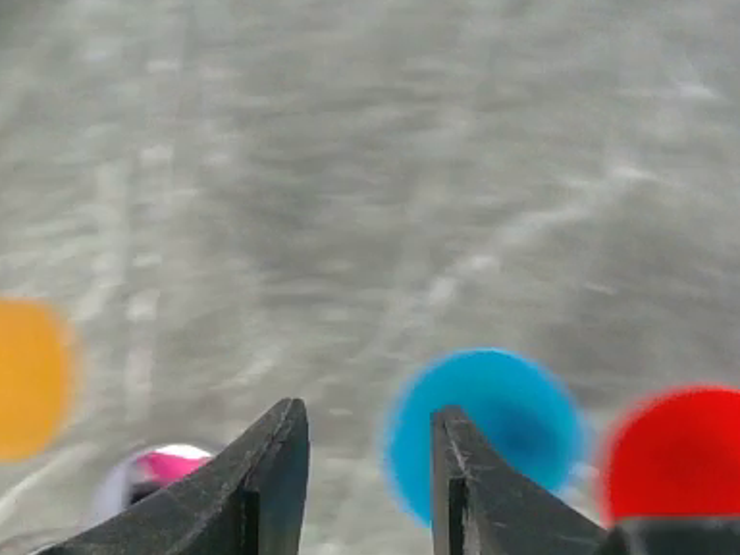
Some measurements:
> Suppose a toy car drives from the red cup located at (706, 451) straight to the photo's right side. Does it have to cross the middle of the photo?
no
> In the camera's view, which direction should the gripper travel to get farther from the red cup located at (706, 451), right or left?
left
